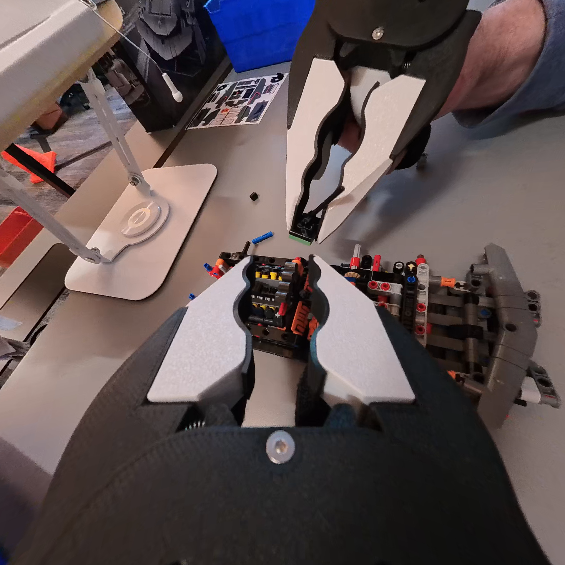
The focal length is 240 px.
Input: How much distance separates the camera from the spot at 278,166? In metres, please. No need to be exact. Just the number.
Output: 0.32
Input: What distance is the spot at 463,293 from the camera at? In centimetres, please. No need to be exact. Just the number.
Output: 17
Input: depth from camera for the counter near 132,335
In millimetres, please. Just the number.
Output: 251
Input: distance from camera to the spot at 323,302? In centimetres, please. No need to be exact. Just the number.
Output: 10
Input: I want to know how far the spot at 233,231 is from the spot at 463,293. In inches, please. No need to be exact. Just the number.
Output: 9
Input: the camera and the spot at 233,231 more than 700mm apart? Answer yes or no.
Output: No.
